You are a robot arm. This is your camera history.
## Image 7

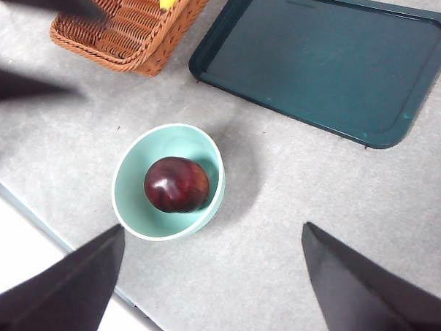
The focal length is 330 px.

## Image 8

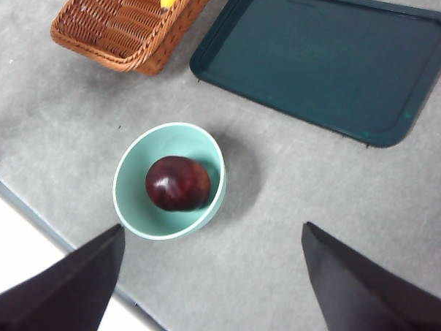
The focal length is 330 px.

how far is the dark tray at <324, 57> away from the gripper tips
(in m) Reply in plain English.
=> From the end effector fingertips to the dark tray at <324, 57> it is 0.308 meters.
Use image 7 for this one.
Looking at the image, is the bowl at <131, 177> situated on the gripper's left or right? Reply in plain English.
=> Relative to the gripper, the bowl at <131, 177> is on the left.
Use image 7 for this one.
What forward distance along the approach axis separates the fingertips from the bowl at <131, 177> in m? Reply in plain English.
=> The approach depth from the fingertips to the bowl at <131, 177> is about 0.212 meters.
